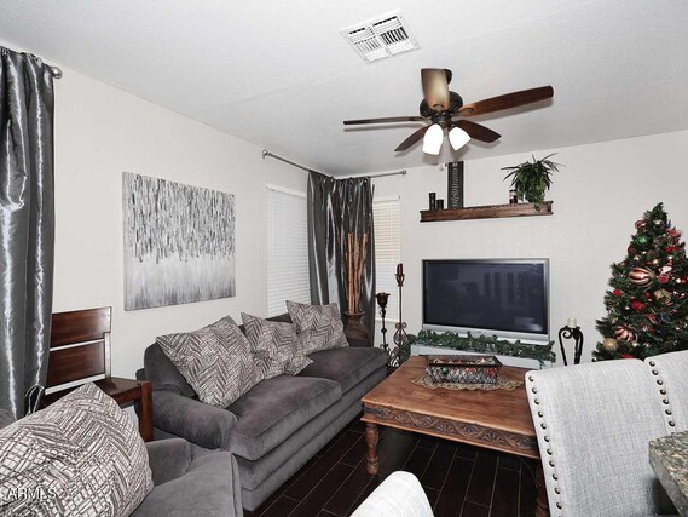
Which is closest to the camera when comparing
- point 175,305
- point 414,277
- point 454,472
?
point 454,472

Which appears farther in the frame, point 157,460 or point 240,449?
point 240,449

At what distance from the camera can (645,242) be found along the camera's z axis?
3.05 metres

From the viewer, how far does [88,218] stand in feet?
7.75

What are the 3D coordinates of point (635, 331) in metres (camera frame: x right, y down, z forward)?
(2.52, 0.63, 3.01)

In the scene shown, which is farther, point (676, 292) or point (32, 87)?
point (676, 292)

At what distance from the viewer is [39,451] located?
99cm

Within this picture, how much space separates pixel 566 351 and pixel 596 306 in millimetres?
570

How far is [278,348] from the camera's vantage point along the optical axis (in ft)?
9.62

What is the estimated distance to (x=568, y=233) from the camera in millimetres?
3783

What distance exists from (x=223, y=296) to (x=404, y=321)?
238 cm

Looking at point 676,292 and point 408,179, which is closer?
point 676,292

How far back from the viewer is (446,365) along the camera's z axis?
265 cm

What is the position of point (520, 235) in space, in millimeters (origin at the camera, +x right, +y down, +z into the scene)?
(2015, -260, 4005)

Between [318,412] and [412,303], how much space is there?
244cm

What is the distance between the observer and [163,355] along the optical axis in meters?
2.45

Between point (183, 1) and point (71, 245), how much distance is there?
1.57 metres

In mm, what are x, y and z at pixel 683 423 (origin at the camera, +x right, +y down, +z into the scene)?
(1037, 502, 1055)

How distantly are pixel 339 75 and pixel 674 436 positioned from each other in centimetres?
231

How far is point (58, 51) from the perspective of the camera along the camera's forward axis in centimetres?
207

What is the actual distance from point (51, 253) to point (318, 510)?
206 centimetres

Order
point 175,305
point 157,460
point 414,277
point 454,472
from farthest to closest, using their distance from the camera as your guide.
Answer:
1. point 414,277
2. point 175,305
3. point 454,472
4. point 157,460

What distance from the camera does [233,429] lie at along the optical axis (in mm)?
2011
